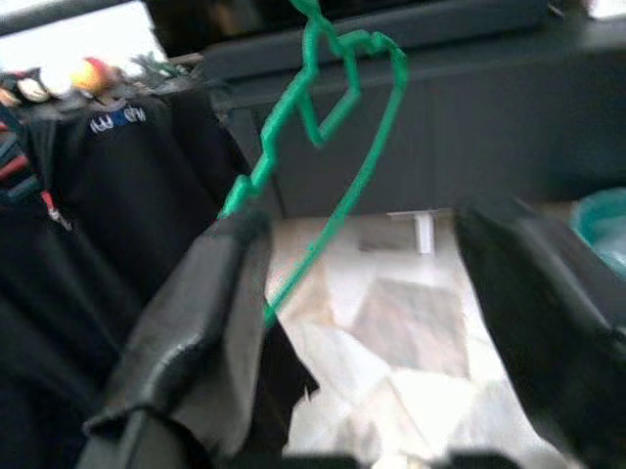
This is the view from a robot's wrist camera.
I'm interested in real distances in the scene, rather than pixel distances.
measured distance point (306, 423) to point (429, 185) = 53.9 centimetres.
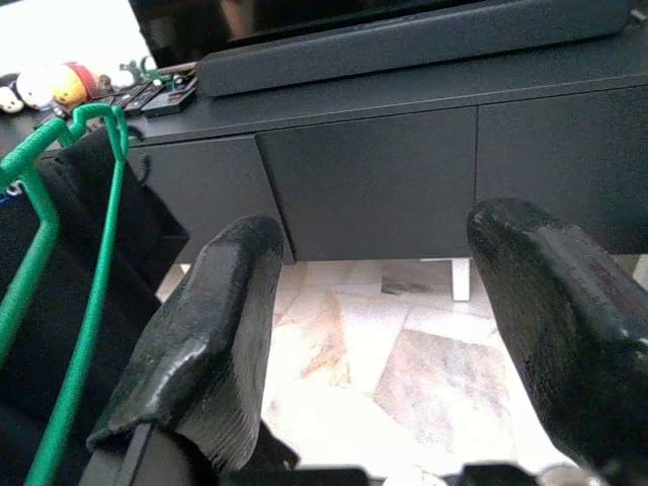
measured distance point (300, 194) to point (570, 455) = 66.5 centimetres.
